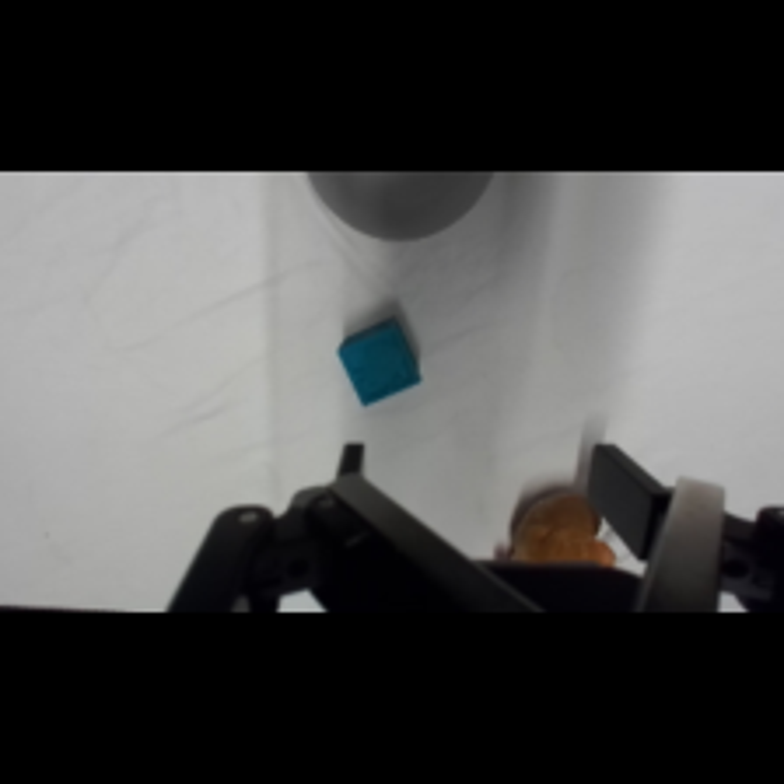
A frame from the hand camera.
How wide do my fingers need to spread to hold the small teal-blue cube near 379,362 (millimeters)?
61 millimeters.
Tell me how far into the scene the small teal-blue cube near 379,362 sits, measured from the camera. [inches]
14.2 inches.
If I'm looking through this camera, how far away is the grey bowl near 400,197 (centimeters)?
36.2 centimeters.
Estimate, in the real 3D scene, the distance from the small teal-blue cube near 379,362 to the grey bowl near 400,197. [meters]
0.142 meters.
